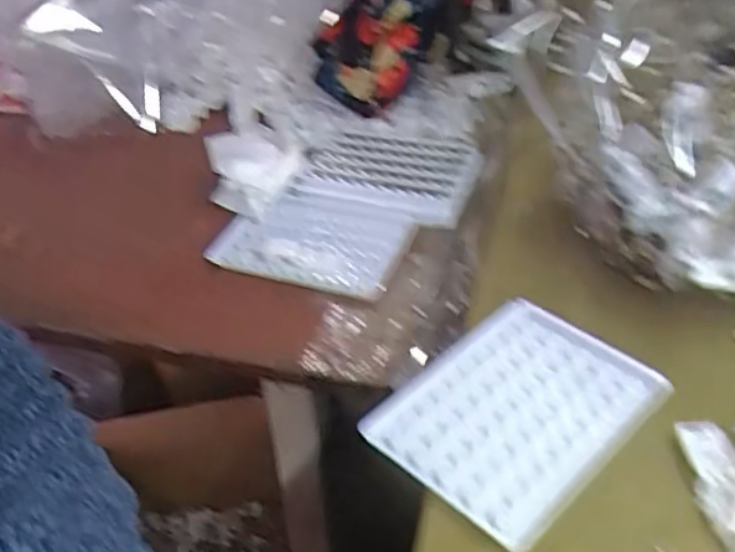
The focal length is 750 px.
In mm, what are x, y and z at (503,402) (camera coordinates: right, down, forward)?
(68, 63, 371)

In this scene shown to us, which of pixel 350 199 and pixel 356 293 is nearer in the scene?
pixel 356 293

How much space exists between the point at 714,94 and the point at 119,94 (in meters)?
0.50

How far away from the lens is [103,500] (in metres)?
0.31

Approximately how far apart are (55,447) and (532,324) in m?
0.24

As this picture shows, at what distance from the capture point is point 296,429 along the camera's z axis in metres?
0.61

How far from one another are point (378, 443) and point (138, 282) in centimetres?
26.3

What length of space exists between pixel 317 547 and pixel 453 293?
36.6 centimetres

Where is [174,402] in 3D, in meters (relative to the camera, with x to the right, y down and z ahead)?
(-0.274, 0.179, 1.067)

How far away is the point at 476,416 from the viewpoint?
36.5 cm

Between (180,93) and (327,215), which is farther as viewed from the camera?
(180,93)

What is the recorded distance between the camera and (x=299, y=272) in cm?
51.9

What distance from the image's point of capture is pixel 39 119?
704mm

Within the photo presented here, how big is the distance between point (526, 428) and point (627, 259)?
0.426 feet

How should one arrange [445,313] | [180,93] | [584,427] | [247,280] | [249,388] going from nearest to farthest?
[584,427] < [445,313] < [247,280] < [180,93] < [249,388]

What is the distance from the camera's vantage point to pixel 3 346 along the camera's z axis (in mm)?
339

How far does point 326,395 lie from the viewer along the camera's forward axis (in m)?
0.68

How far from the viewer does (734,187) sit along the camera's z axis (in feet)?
1.17

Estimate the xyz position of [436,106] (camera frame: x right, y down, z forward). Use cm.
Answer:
(6.3, -15.4, 68.1)

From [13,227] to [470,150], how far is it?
0.37 meters

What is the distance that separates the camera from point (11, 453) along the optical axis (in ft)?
1.03

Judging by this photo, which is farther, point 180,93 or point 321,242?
point 180,93

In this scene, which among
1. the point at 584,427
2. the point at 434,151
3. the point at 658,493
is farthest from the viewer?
the point at 434,151
